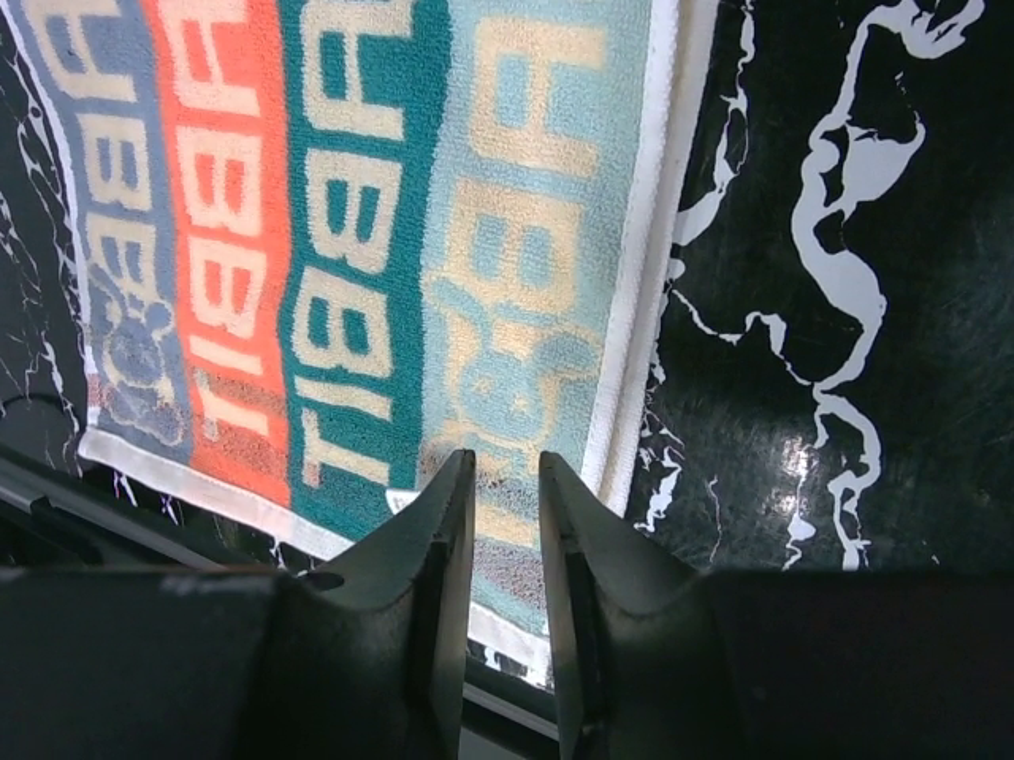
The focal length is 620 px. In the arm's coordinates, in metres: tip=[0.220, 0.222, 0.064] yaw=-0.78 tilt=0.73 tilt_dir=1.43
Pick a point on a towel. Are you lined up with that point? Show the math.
Towel: pixel (371, 238)
Spot straight below the gripper: (578, 411)
Gap right in the image ≈ -0.071 m
Gap up in the image ≈ 0.049 m
Image right, in the arm's axes = (cos(yaw), sin(yaw)) = (cos(-0.78), sin(-0.78)) = (0.711, -0.703)
Image up, in the arm's axes = (-sin(yaw), cos(yaw)) = (0.703, 0.711)
Move = gap right * image right + gap up * image up = -0.071 * (0.711, -0.703) + 0.049 * (0.703, 0.711) = (-0.016, 0.085) m
New position = tip + move = (0.220, 0.222) + (-0.016, 0.085) = (0.204, 0.307) m
Length of the move = sqrt((-0.016)^2 + 0.085^2) = 0.086 m
Lined up (within 0.02 m)? 0.086 >= 0.02, so no
